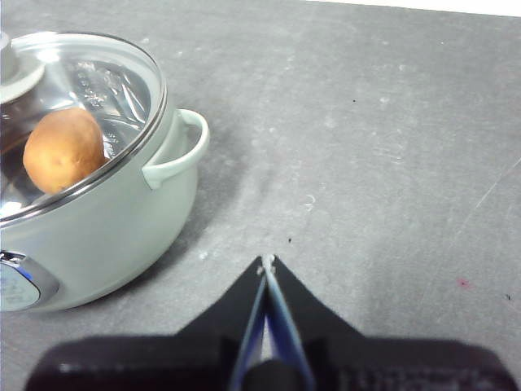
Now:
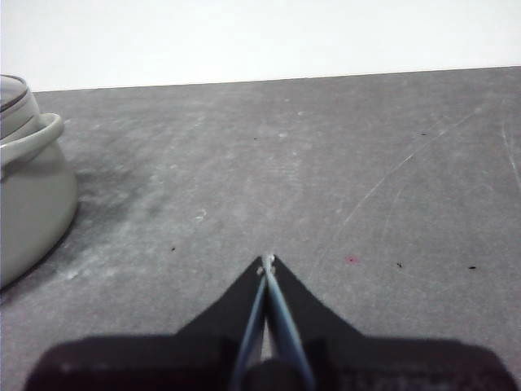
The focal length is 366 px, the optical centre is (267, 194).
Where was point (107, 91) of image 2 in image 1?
out of view
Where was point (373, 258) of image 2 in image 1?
[484, 285]
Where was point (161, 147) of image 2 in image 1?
[255, 99]
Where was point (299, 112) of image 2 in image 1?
[401, 66]
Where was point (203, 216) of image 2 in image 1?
[312, 203]
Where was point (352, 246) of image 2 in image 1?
[463, 267]
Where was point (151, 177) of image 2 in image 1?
[253, 142]
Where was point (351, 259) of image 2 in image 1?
[462, 282]
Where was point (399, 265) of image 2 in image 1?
[508, 297]
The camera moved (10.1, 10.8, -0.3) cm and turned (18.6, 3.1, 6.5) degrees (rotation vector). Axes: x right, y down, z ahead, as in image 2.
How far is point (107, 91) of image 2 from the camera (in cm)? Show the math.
In image 1: out of view, so can't triangulate
Depth by eye: about 81.0 cm
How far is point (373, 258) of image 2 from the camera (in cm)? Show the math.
In image 1: (484, 285)
Lens distortion: small
With the camera's turn undone = (484, 285) rotated by (-18.6, -3.1, -6.5) degrees = (502, 393)
Shift in y = 393 - 258 = 135 px
Pixels from centre = 393 - 194 = 199 px
Depth = (focal length * move down - pixels from centre * move ahead) / shift = (366 * 10.8 - 199 * (-0.3)) / 135 = (3952.8 - (-59.7)) / 135 = 4012.5 / 135 = 29.7 cm
